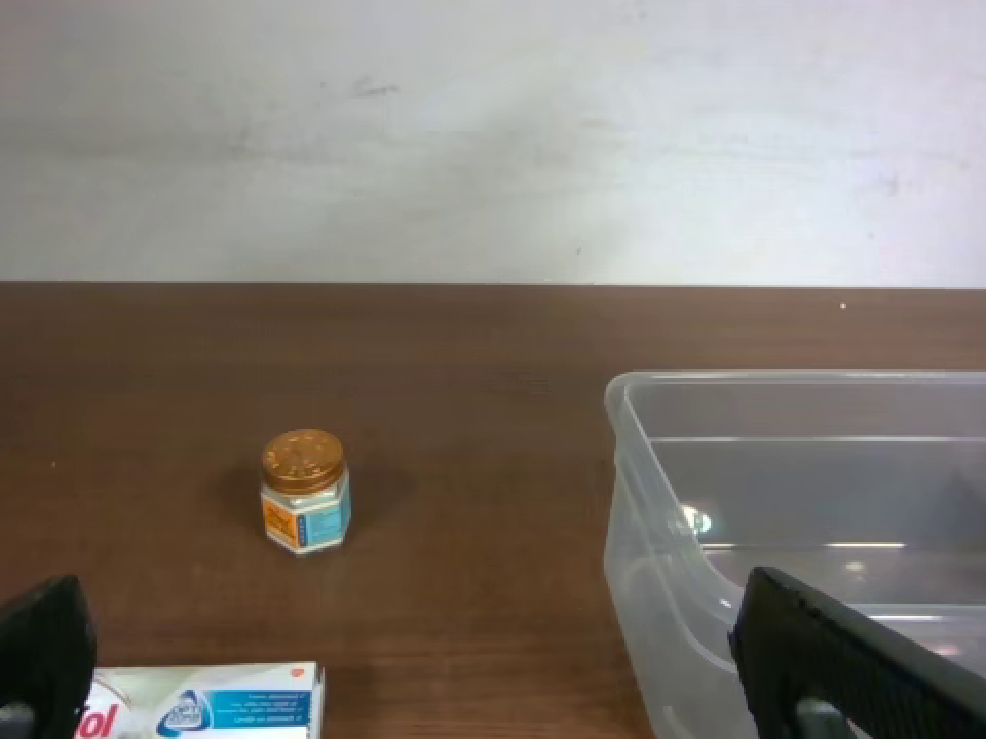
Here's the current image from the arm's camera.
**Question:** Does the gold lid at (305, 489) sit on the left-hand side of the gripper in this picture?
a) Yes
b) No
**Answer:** a

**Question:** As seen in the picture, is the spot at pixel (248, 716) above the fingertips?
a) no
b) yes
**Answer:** a

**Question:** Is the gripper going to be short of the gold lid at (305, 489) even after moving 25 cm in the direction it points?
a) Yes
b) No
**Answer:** b

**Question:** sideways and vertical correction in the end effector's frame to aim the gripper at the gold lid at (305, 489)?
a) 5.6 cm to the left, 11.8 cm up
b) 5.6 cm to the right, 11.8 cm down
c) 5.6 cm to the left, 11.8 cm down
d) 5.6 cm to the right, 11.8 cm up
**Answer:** c

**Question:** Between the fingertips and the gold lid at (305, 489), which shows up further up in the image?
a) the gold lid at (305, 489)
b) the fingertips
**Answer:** a

